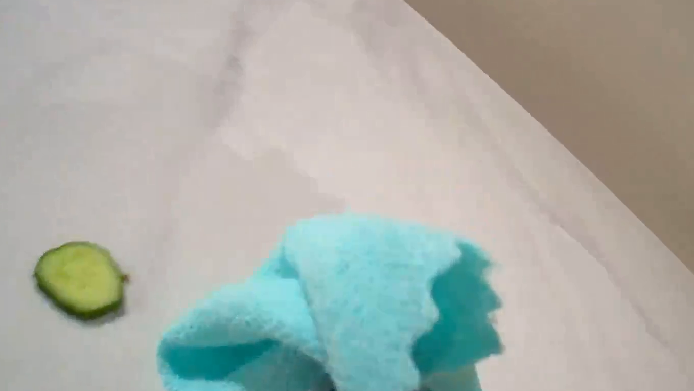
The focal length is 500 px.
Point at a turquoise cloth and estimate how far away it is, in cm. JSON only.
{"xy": [312, 326], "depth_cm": 11.1}
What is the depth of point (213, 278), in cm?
20.4
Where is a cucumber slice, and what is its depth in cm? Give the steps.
Position in the image: (81, 276)
Edges: (52, 301), (113, 259)
Span in the image = sqrt((113 - 52)^2 + (301 - 259)^2) = 74 px
Actual span: about 2.6 cm
Depth = focal length * actual span / span in the image = 500 * 2.6 / 74 = 17.6 cm
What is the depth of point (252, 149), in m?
0.282
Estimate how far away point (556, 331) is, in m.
0.360
